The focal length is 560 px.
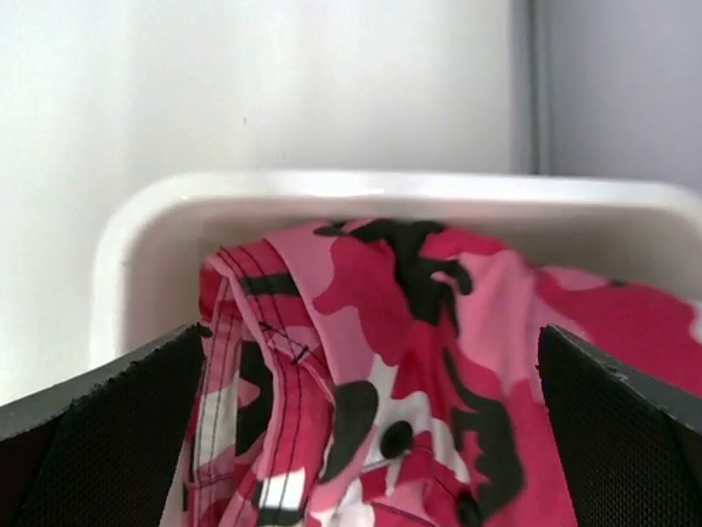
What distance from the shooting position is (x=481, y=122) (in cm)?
41.1

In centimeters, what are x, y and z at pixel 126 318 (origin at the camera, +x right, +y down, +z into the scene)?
(-8.5, 2.1, 21.5)

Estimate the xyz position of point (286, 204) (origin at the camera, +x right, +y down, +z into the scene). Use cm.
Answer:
(-2.6, -2.4, 23.2)

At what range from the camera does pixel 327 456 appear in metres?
0.23

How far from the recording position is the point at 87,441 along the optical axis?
0.303 ft

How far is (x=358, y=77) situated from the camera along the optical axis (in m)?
0.40

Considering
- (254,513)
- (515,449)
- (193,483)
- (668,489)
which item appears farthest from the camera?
(193,483)

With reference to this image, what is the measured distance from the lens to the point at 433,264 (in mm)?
253

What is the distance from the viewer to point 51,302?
0.37 meters

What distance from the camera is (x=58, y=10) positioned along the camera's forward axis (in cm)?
38.3

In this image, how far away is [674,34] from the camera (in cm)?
31.0

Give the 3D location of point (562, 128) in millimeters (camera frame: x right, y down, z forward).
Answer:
(166, -106, 425)

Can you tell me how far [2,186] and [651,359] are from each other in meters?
0.39

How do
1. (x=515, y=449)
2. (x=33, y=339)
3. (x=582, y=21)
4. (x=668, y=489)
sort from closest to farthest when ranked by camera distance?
(x=668, y=489) < (x=515, y=449) < (x=33, y=339) < (x=582, y=21)

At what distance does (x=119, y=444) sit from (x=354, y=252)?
150 mm

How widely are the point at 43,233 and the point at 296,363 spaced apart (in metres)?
0.24

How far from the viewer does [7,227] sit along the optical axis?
14.62 inches

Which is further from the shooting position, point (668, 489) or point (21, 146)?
point (21, 146)

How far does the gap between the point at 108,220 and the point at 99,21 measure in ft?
0.45

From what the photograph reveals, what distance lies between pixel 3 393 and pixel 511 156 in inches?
15.16

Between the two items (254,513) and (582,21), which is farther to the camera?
(582,21)

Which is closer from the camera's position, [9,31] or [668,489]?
[668,489]

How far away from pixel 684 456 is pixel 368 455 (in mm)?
192
